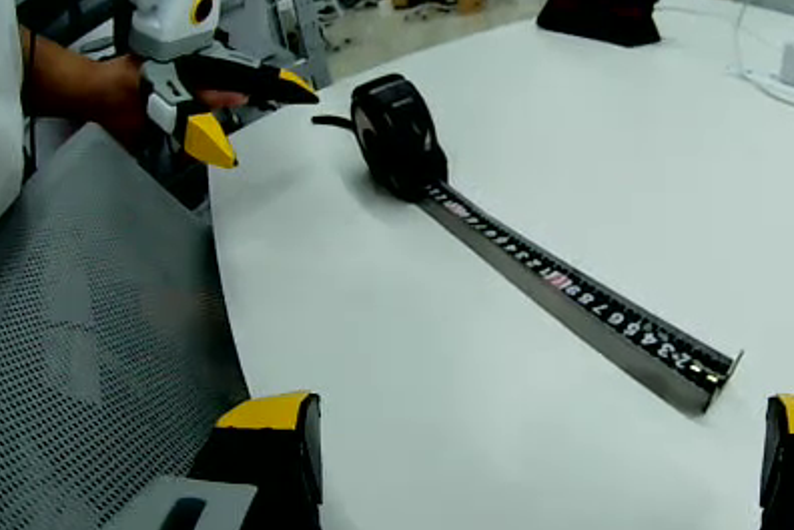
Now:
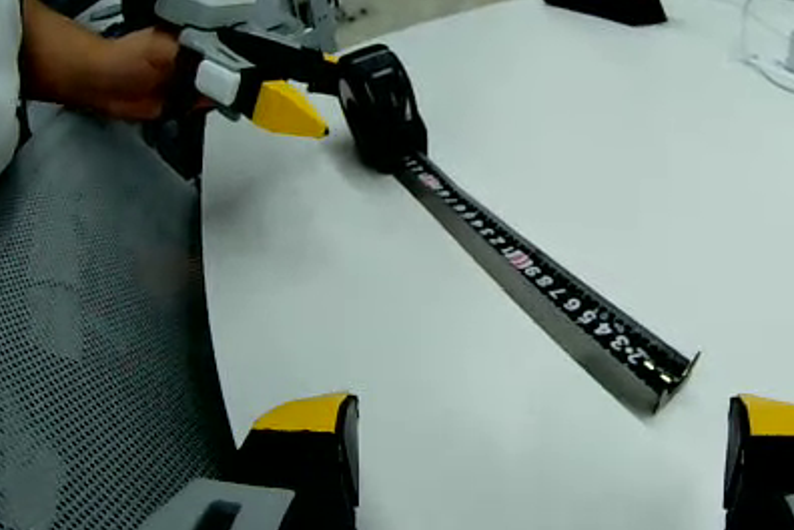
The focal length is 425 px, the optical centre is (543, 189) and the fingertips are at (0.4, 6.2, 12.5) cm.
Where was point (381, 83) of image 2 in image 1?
[402, 112]
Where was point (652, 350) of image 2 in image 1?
[697, 354]
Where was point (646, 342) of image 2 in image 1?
[690, 347]
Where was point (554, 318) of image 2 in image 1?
[599, 332]
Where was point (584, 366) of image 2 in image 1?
[631, 374]
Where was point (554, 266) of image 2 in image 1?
[593, 283]
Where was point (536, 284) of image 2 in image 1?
[578, 301]
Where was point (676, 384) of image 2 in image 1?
[721, 383]
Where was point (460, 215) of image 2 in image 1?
[491, 240]
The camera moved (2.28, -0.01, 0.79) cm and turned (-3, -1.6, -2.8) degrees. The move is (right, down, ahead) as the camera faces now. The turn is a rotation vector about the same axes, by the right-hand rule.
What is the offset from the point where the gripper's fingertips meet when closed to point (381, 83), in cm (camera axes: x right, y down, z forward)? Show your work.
In image 1: (402, 112)
Lens distortion: too large to triangulate
Estimated depth ≈ 27.9 cm
Right of the camera ≈ -11.4 cm
Down from the camera ≈ -7.5 cm
Offset = (right, down, depth) − fingertips = (-11.4, -7.5, 27.9) − (0.4, 6.2, 12.5) = (-11.8, -13.7, 15.4) cm
If I closed now, would that point be between the fingertips? no
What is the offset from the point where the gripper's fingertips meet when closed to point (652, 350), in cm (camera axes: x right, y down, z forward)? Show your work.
In image 1: (697, 354)
Lens distortion: too large to triangulate
Estimated depth ≈ 16.1 cm
Right of the camera ≈ 4.5 cm
Down from the camera ≈ 6.6 cm
Offset = (right, down, depth) − fingertips = (4.5, 6.6, 16.1) − (0.4, 6.2, 12.5) = (4.1, 0.4, 3.6) cm
If I closed now, would that point be between the fingertips? no
